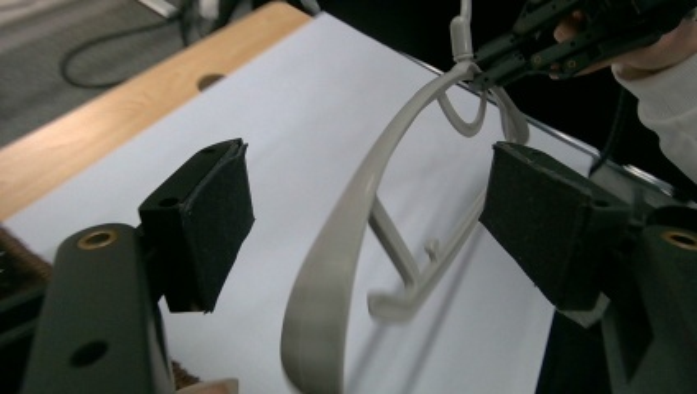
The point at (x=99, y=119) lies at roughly 16.9in from the camera.
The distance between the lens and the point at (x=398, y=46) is 24.8in.
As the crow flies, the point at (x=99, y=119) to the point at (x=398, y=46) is 18.5in.
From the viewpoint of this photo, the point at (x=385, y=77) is 21.8in away.
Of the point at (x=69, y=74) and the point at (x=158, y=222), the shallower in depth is the point at (x=158, y=222).
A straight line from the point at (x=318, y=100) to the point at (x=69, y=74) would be 49.4in long.
